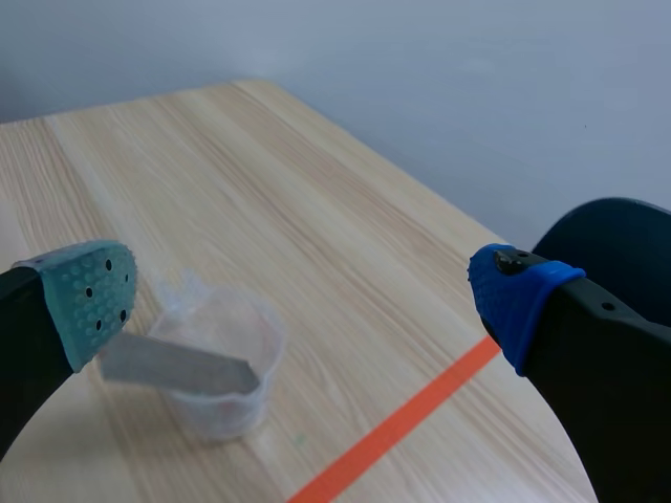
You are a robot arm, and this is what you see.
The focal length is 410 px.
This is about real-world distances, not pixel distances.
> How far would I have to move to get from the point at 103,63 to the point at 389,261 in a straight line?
roughly 24.6 in
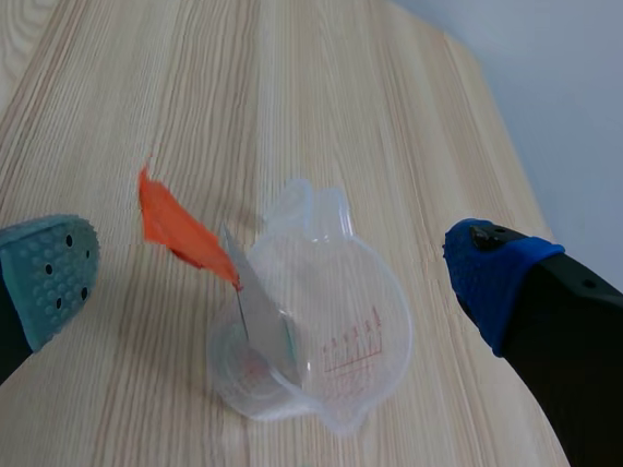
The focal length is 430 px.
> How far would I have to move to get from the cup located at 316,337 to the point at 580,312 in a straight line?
roughly 8.6 in
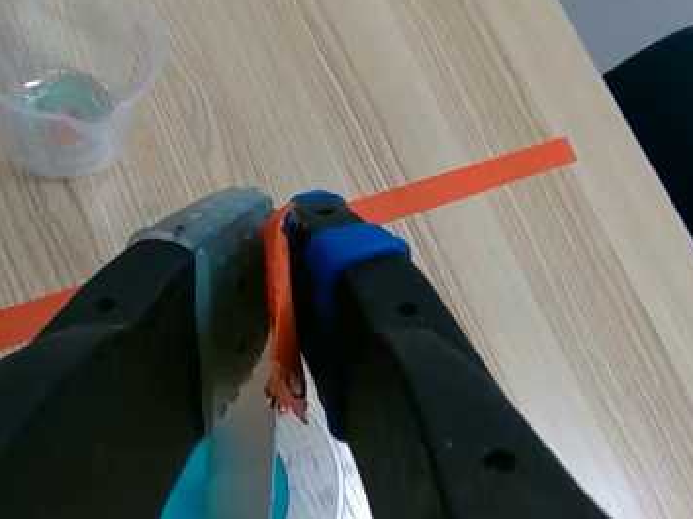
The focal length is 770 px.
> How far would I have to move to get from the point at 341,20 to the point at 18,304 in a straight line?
roughly 11.1 in
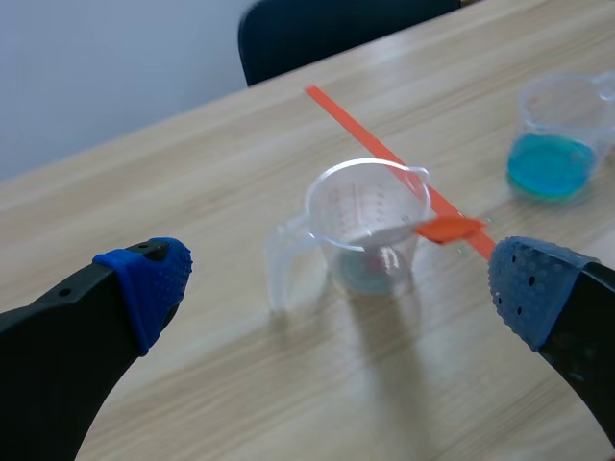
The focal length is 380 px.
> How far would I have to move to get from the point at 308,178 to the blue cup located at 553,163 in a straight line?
roughly 9.9 in
